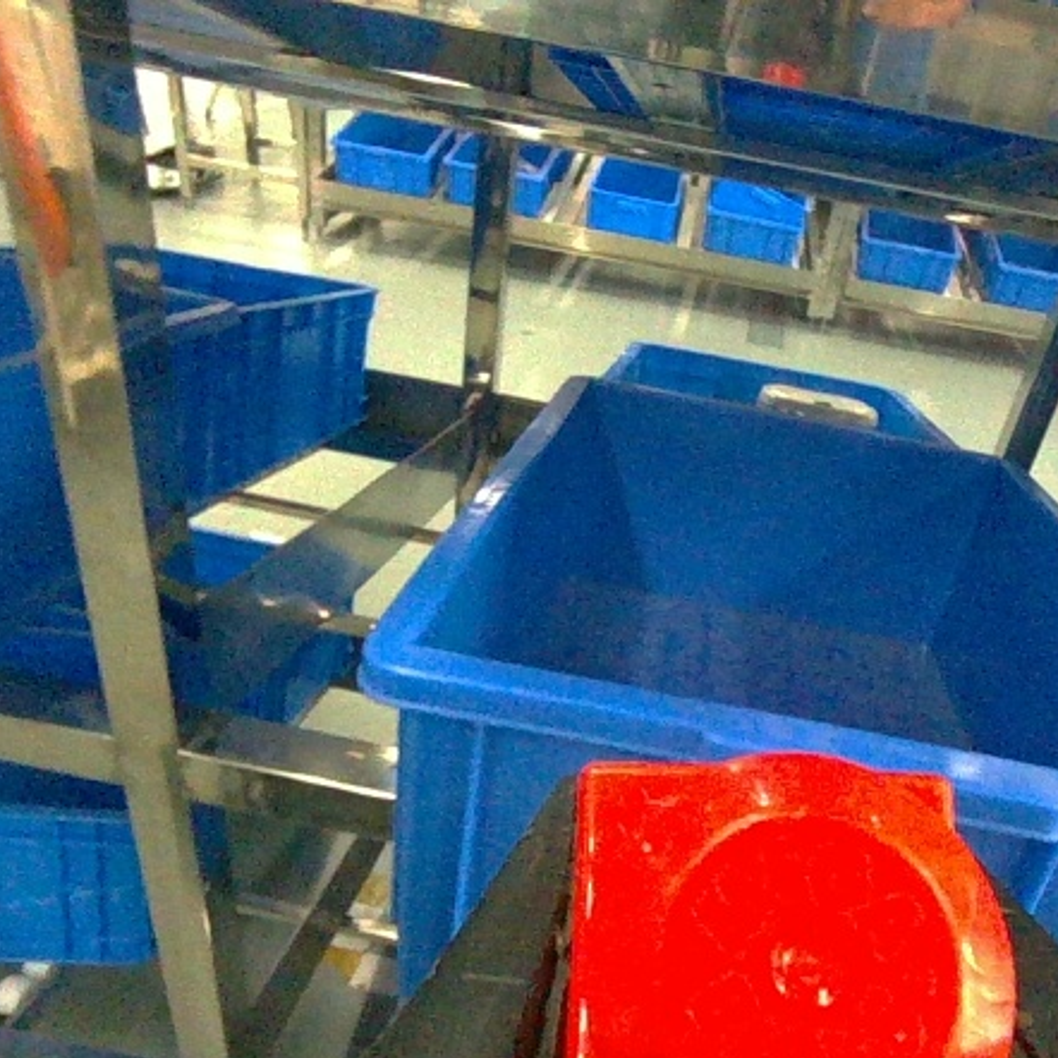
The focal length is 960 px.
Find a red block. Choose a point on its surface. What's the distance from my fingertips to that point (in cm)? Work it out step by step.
Where the fingertips would meet: pixel (729, 809), depth ≈ 10.1 cm
Red block: pixel (783, 958), depth ≈ 6.4 cm
Ahead = object depth − fingertip depth = 6.4 − 10.1 = -3.7 cm
Right of the fingertips ≈ 0.0 cm
Down from the fingertips ≈ 0.2 cm
Distance = √(ahead² + right² + down²) = √((-3.7)² + 0.0² + 0.2²) = 3.7 cm
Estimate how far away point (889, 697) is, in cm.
72.1
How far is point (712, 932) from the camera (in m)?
0.067
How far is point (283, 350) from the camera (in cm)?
93.9
